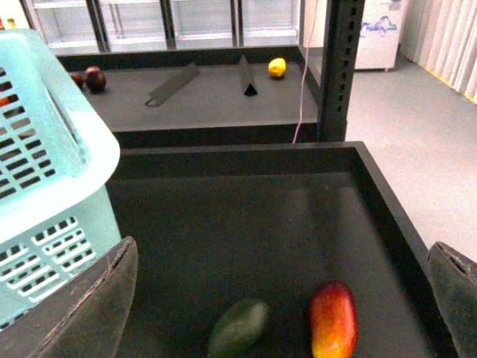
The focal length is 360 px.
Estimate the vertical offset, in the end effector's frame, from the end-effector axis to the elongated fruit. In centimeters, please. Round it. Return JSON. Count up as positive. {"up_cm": -33}
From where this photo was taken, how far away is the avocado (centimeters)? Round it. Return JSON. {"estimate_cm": 46}
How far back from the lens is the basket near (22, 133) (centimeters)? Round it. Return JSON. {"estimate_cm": 43}
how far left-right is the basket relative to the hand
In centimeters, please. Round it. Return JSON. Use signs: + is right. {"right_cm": -29}
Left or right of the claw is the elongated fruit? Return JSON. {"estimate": "right"}
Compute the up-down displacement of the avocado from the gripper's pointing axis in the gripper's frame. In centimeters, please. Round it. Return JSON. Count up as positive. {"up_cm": -34}
